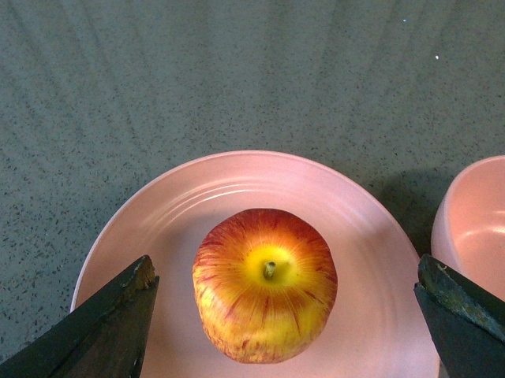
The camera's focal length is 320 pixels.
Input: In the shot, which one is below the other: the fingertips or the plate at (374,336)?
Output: In the shot, the plate at (374,336) is below the fingertips.
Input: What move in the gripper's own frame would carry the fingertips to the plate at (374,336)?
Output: In the end effector's own frame, reaching the plate at (374,336) takes a move of 6.1cm right, 9.1cm down and 3.6cm forward.
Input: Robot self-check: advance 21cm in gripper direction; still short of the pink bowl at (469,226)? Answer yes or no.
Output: No
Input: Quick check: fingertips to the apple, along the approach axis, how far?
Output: The along-axis distance from the fingertips to the apple works out to 2.3cm.
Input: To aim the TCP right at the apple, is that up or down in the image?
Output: From the wrist cam's viewpoint, getting the tool on the apple means going down.
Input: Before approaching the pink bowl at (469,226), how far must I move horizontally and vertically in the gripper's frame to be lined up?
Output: The alignment correction needed for the pink bowl at (469,226) in the end effector's frame is 14.4cm right and 6.1cm down.
